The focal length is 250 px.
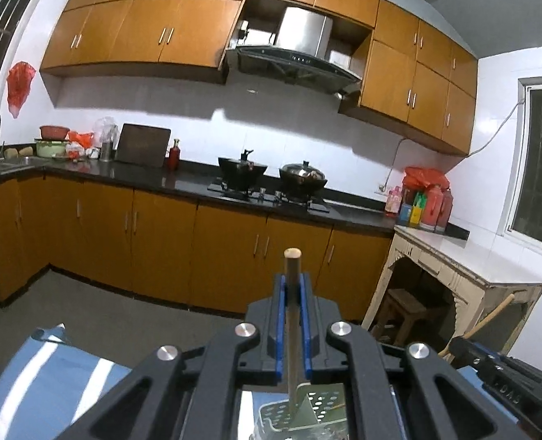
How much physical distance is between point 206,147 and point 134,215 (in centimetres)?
76.5

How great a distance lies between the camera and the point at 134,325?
1202 millimetres

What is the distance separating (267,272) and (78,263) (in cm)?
130.4

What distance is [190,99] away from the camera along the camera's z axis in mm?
1670

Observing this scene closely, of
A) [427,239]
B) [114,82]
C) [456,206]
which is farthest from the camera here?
[456,206]

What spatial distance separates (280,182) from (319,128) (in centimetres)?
51.4

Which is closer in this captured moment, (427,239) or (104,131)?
(427,239)

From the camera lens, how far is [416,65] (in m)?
1.371

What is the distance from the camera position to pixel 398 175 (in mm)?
1965

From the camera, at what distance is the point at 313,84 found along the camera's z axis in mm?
1618

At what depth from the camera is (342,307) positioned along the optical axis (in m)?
1.586

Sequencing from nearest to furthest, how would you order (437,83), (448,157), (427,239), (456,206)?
(427,239) < (437,83) < (456,206) < (448,157)

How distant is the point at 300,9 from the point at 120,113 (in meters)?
1.551

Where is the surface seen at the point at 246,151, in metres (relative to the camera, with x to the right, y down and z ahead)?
(-0.154, -0.415, 1.484)

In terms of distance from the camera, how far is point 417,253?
1.158 meters

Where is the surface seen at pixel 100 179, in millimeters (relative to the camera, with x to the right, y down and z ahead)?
(-995, -230, 1210)

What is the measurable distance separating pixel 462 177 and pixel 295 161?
1.452 m

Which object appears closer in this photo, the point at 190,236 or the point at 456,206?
the point at 190,236

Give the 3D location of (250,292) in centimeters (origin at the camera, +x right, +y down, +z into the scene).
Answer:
(-12.7, 43.5, 148.5)

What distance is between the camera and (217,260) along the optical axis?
4.614 feet

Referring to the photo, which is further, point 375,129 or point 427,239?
point 375,129

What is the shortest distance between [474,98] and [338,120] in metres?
1.317

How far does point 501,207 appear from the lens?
4.066 ft
